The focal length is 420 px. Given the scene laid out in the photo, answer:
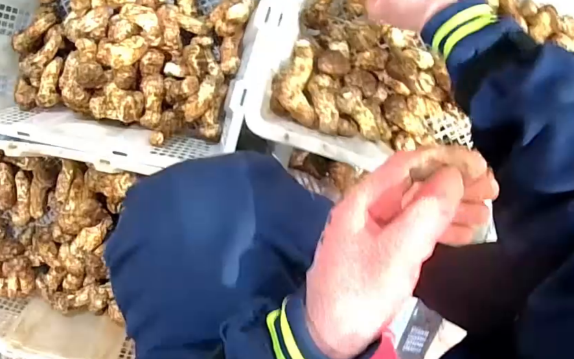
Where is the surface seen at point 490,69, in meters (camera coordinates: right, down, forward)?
(0.150, -0.088, 0.286)

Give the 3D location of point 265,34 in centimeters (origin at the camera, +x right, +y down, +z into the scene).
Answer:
(-2.5, -16.4, 45.7)

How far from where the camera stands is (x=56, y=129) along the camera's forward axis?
1.905 feet

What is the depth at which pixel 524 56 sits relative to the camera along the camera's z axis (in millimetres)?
267

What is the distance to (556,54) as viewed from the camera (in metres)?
0.249

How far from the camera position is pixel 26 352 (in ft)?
1.858

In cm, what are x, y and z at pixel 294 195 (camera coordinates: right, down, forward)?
(0.6, 1.2, 31.2)

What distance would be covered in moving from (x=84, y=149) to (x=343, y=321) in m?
0.485

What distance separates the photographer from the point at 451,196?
20.9 centimetres

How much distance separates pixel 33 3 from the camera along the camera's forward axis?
1.981ft

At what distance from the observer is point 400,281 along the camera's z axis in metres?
0.202

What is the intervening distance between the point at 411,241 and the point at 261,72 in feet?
0.974

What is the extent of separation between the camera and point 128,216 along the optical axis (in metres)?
0.284

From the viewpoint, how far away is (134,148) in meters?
0.577
